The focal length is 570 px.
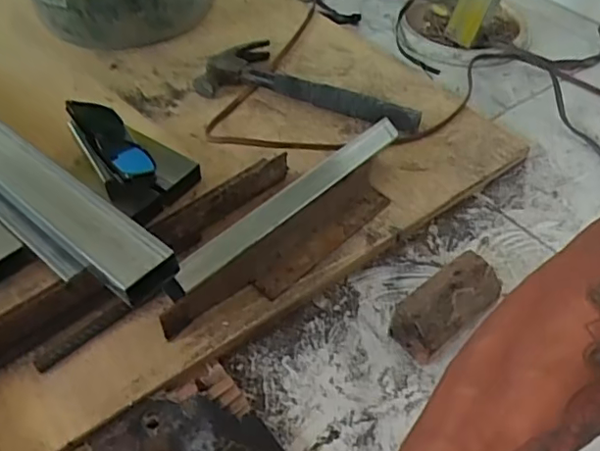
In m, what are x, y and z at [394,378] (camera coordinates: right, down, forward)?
(0.082, 0.133, 0.494)

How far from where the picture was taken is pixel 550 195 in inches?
25.60

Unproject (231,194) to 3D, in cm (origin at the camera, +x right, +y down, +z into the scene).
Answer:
(-6.9, -3.1, 57.6)

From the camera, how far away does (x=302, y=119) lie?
0.712 metres

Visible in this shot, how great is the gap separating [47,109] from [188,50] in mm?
214

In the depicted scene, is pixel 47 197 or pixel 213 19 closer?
pixel 47 197

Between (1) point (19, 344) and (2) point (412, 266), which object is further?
(2) point (412, 266)

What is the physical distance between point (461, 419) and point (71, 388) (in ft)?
1.094

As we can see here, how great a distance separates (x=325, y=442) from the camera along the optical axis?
45.7 cm

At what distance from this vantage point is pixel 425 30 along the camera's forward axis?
89.6 cm

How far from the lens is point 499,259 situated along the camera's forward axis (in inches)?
23.11

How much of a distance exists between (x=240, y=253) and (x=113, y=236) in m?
0.110

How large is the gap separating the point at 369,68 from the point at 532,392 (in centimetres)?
60.4

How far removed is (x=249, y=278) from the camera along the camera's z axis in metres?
0.539

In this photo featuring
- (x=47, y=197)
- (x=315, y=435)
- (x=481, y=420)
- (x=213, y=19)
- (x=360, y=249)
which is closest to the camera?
(x=481, y=420)

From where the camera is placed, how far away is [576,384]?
0.258 metres

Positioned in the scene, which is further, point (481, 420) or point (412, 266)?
point (412, 266)

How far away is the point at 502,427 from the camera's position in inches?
10.02

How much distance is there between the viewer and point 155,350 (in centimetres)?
49.0

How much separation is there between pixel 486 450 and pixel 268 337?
0.291 m

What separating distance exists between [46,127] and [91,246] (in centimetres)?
30.5

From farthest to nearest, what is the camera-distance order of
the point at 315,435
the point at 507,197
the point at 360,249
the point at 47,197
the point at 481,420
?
the point at 507,197
the point at 360,249
the point at 47,197
the point at 315,435
the point at 481,420

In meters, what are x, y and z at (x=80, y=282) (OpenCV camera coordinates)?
(-0.193, 0.050, 0.500)
